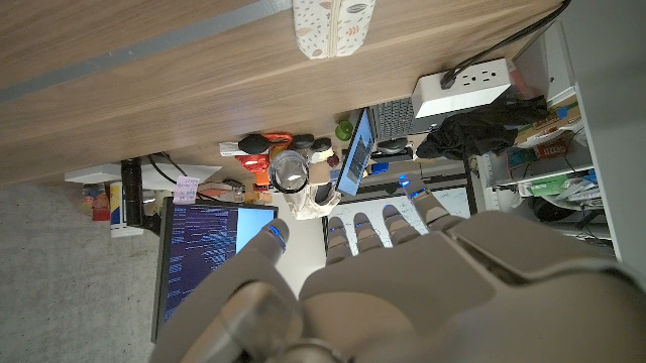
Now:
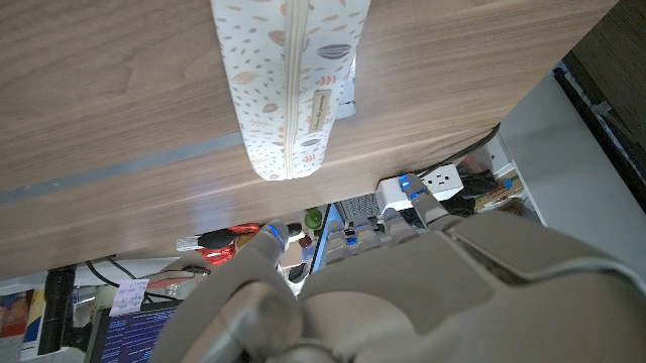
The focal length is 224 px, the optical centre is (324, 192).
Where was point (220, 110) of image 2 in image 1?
out of view
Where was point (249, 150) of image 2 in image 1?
[297, 15]
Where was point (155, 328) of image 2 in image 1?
[208, 220]
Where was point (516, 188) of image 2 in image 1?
[570, 117]
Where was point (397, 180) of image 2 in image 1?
[438, 78]
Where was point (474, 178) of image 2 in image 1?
[523, 106]
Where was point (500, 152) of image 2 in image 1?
[561, 69]
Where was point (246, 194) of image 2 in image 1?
[287, 83]
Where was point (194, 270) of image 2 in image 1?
[232, 184]
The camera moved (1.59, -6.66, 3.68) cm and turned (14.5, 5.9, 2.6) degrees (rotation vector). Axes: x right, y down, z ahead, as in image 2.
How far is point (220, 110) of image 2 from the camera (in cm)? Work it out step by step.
In image 1: out of view, so can't triangulate
Depth by eye ~ 19.0 cm
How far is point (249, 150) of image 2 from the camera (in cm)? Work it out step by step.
In image 1: (297, 15)
Lens distortion: small, but non-square pixels can throw off triangulation
Depth by eye ~ 23.1 cm
